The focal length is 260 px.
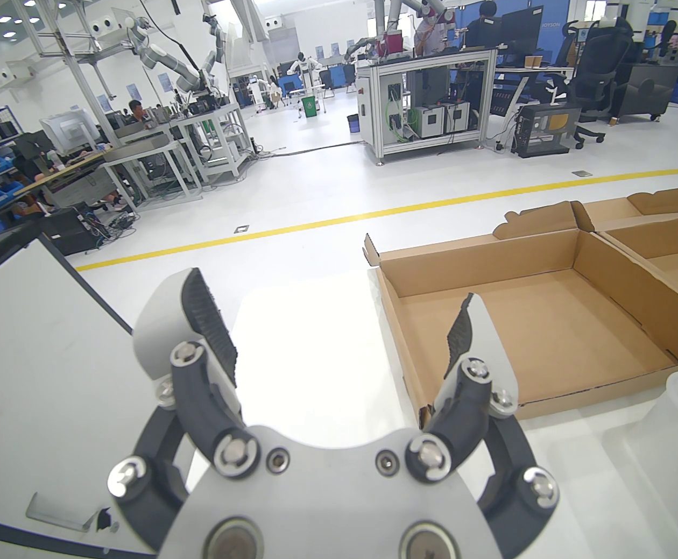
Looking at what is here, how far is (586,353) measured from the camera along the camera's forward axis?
295 mm

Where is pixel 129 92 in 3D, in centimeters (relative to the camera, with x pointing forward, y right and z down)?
(379.2, -336.5, -300.5)

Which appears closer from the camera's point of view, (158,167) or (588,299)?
(588,299)

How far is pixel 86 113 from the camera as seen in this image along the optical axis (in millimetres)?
2972

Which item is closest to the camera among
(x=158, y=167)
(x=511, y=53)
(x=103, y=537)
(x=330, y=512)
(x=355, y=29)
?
(x=330, y=512)

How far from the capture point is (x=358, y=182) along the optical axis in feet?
8.623

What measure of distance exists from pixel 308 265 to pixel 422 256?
1355 mm

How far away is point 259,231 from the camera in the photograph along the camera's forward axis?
218.2 centimetres

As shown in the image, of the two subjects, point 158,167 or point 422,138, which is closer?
point 422,138

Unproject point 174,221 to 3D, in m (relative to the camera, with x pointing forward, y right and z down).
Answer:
(2.672, -1.770, -0.625)

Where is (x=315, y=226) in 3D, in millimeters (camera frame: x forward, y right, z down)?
(2090, -193, -431)

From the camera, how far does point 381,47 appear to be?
2508 millimetres

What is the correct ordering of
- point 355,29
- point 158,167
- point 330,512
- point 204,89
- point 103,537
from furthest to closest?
point 355,29
point 158,167
point 204,89
point 103,537
point 330,512

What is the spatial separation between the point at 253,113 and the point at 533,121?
559.5cm

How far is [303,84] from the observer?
18.748 feet

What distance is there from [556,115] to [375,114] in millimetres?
1731

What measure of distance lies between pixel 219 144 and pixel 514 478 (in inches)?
168.49

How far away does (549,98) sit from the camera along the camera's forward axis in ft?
8.702

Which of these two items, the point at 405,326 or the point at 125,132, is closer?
the point at 405,326

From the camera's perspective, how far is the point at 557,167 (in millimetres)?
2234

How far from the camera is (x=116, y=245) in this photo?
97.33 inches

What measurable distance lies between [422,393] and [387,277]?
0.668ft

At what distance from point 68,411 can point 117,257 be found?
8.267ft
